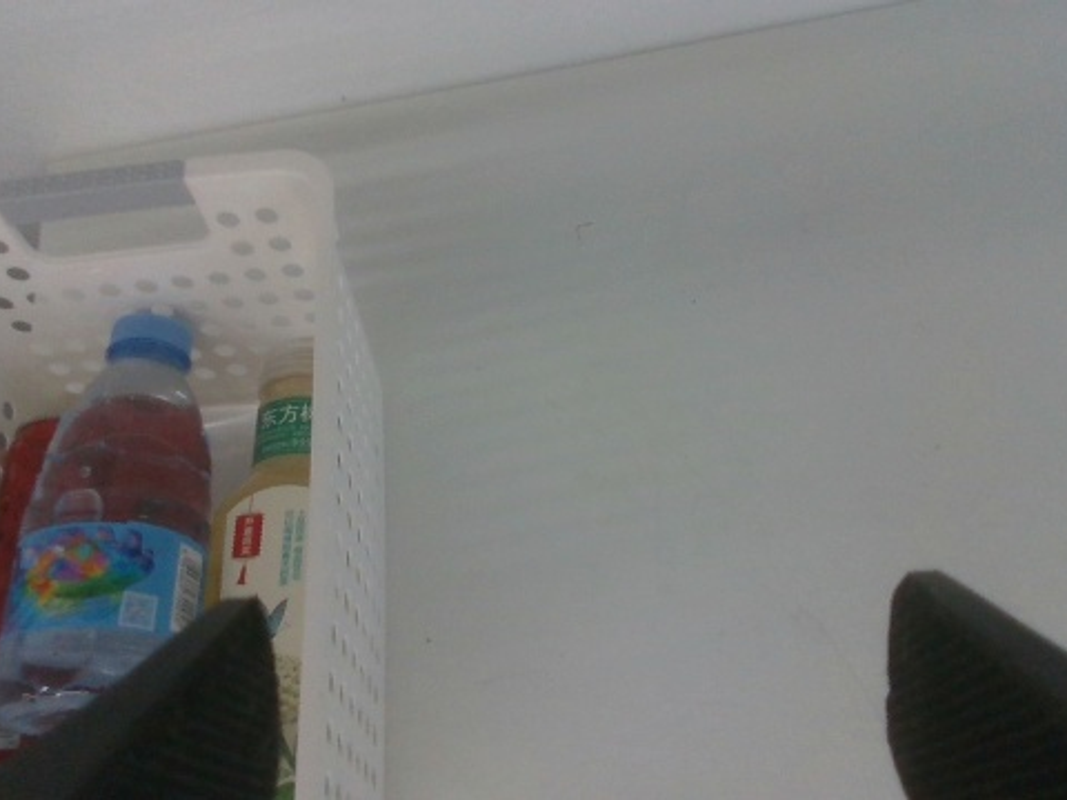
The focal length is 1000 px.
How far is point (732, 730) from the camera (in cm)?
40.4
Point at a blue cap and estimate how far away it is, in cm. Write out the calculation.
Pixel: (152, 336)
Edge pixels: (111, 334), (191, 344)
Size in the image = sqrt((191 - 111)**2 + (344 - 334)**2) = 81 px
Actual size ~ 3.3 cm
Depth = focal length * actual size / size in the image = 1000 * 3.3 / 81 = 40.7 cm
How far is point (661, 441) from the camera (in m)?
0.474
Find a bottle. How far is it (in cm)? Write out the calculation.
Pixel: (107, 576)
Edge pixels: (27, 510), (205, 548)
Size in the image = sqrt((205 - 27)**2 + (548 - 510)**2) = 182 px
Actual size ~ 6.4 cm
Depth = focal length * actual size / size in the image = 1000 * 6.4 / 182 = 35.2 cm
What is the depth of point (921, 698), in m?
0.109
